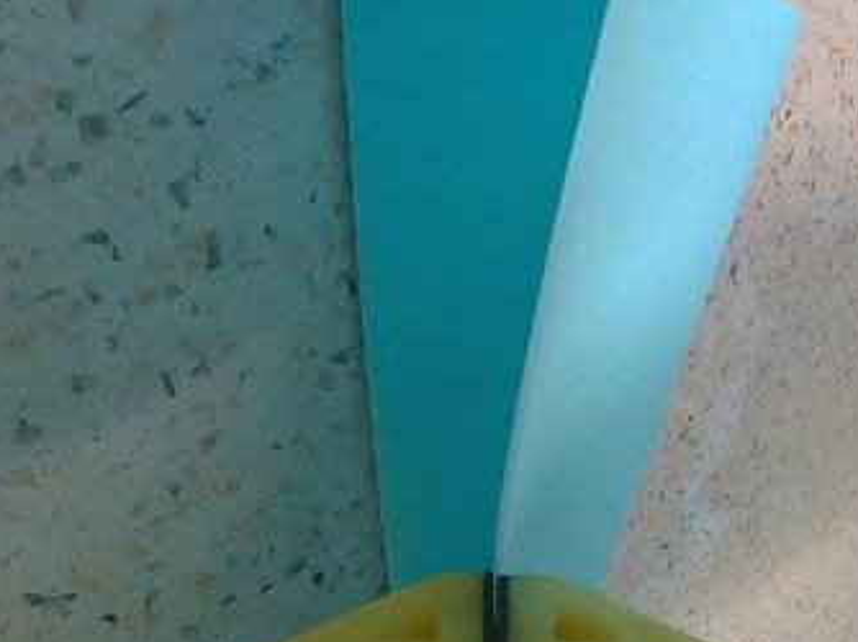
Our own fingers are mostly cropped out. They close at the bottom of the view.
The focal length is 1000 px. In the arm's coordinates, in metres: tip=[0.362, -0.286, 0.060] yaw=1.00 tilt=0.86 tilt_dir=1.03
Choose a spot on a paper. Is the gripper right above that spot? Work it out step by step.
Paper: pixel (525, 199)
Spot straight below the gripper: (200, 432)
Offset right in the picture ≈ 0.054 m
Offset up in the picture ≈ 0.016 m
Picture right, in the arm's axes = (cos(yaw), sin(yaw)) = (cos(1.00), sin(1.00)) = (0.540, 0.841)
Picture up, in the arm's axes = (-sin(yaw), cos(yaw)) = (-0.841, 0.540)
Move = offset right × picture right + offset up × picture up = 0.054 × (0.540, 0.841) + 0.016 × (-0.841, 0.540) = (0.016, 0.054) m
Goal = tip + move = (0.362, -0.286) + (0.016, 0.054) = (0.378, -0.232) m
Length of the move = √(0.016² + 0.054²) = 0.056 m
Lined up (within 0.02 m)? 0.056 ≥ 0.02, so no
